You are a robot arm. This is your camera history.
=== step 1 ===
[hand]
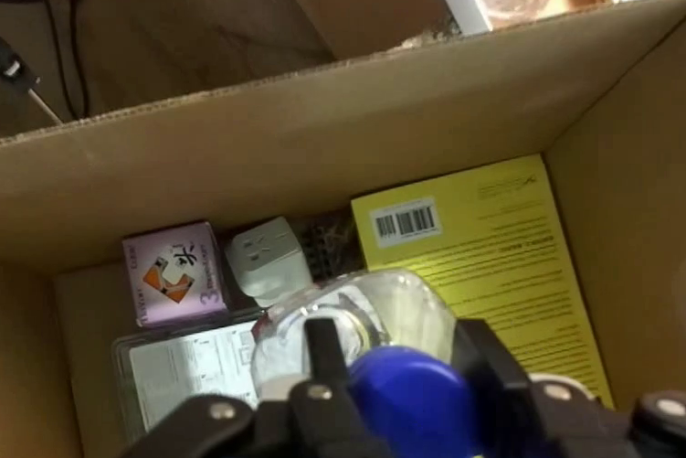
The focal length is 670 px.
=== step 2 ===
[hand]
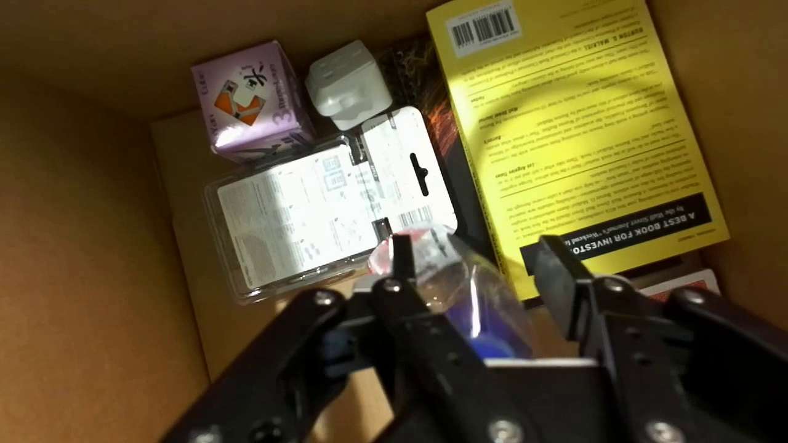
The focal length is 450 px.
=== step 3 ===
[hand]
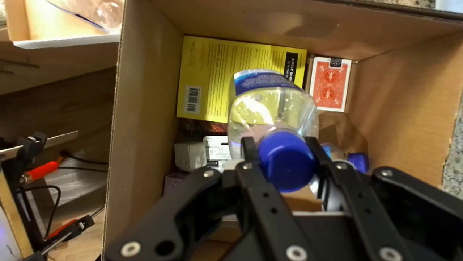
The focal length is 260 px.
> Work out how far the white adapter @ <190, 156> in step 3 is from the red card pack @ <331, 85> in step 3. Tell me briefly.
Close to 279 millimeters.
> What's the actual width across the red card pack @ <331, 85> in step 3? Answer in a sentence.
I'd put it at 67 millimeters.
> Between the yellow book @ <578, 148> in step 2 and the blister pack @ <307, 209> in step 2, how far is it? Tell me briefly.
Straight line: 193 millimeters.
